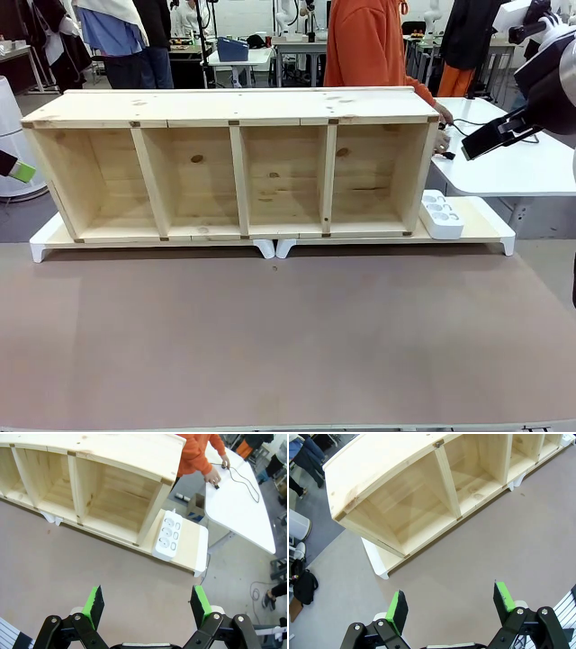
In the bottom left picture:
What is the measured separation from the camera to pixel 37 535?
0.495 metres

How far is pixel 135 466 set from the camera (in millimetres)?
262

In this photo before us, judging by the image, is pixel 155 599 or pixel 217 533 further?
pixel 217 533

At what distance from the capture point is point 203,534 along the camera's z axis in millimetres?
617

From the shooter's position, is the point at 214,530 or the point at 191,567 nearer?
the point at 191,567

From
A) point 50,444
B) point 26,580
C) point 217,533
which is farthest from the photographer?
point 217,533

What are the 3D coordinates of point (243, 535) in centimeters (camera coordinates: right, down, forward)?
(54.7, -5.6, 78.0)

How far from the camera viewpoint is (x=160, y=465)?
0.277 metres

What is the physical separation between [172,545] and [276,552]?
2.905 metres

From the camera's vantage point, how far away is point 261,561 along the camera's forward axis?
6.595 ft

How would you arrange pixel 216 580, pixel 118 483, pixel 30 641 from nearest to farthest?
pixel 30 641, pixel 118 483, pixel 216 580

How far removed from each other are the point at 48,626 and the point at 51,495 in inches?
21.69

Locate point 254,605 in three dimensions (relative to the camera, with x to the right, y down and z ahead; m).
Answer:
(1.421, 0.782, 1.645)

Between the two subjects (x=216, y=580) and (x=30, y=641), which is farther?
(x=216, y=580)

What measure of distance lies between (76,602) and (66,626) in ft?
1.351

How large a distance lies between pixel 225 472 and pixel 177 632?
1136 mm

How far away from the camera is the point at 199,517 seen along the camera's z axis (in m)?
1.824

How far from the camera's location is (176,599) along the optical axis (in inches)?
20.81

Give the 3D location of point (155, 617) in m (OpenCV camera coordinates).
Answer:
(0.036, 0.234, 0.485)

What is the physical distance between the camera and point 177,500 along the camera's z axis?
6.673ft

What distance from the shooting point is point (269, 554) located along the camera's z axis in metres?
2.147

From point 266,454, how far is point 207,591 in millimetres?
5212

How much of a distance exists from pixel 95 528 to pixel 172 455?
0.315 m
